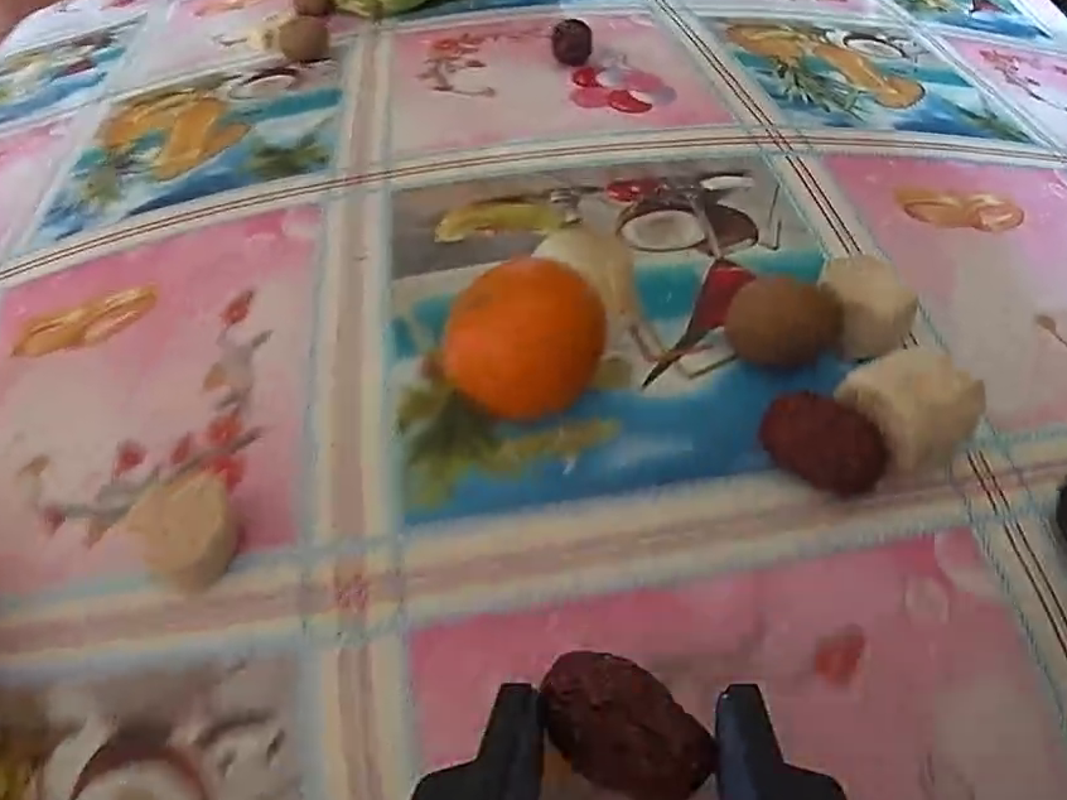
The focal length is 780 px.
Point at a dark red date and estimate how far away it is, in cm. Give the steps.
Pixel: (633, 751)
Opposite edges: (549, 669), (695, 794)
Span in the image = √((695 − 549)² + (794 − 669)²) = 192 px
Physical span ≈ 2.9 cm
Depth = focal length × physical span / span in the image = 780 × 2.9 / 192 = 11.8 cm
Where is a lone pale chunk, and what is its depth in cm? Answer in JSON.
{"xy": [192, 533], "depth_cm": 13.5}
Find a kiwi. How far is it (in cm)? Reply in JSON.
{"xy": [781, 322], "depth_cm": 16.6}
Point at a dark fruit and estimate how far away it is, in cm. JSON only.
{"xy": [573, 44], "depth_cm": 26.0}
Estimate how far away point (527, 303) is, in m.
0.15
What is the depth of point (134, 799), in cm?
11.4
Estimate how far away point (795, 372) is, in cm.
17.8
